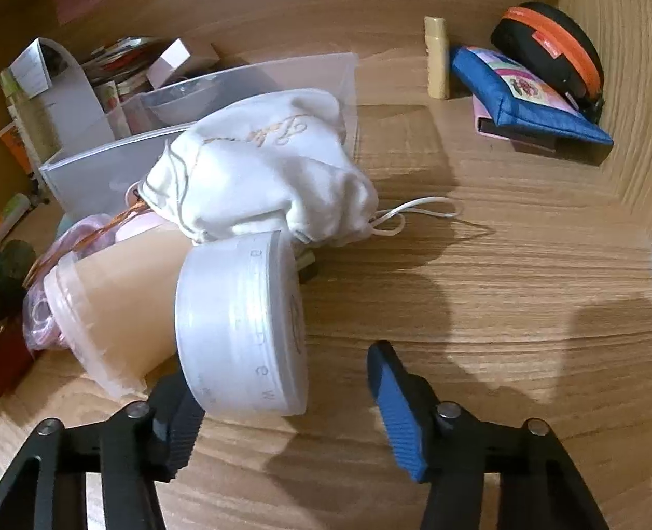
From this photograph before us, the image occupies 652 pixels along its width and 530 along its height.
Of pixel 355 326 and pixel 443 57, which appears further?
pixel 443 57

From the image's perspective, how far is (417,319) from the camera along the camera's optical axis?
141mm

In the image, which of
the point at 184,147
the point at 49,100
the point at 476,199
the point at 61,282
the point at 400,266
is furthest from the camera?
the point at 49,100

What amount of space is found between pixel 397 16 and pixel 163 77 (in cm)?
30.1

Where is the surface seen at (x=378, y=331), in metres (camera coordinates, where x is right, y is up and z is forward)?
(0.024, -0.030, 0.140)

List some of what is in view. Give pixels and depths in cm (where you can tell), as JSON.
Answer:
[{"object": "yellowish stick", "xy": [437, 58], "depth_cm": 28.9}, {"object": "white round jar", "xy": [243, 328], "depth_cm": 7.7}, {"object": "orange-and-black case", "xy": [550, 53]}, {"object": "blue pouch", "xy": [524, 99], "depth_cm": 19.1}, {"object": "white drawstring pouch", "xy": [264, 172], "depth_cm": 11.6}]

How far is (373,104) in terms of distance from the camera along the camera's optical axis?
1.097ft

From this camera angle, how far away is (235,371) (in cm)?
7.7

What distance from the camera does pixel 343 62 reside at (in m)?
0.251

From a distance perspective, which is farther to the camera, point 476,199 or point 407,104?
point 407,104

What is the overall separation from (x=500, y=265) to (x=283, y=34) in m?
0.373

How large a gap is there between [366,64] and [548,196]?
0.284 metres

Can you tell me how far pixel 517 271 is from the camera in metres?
0.151

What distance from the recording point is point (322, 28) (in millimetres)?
323

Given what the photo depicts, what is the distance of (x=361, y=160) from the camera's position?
0.245 metres

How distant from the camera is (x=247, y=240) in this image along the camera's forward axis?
3.69 inches

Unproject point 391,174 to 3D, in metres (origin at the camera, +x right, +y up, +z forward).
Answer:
(0.049, 0.066, 0.226)

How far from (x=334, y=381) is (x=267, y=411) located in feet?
0.150
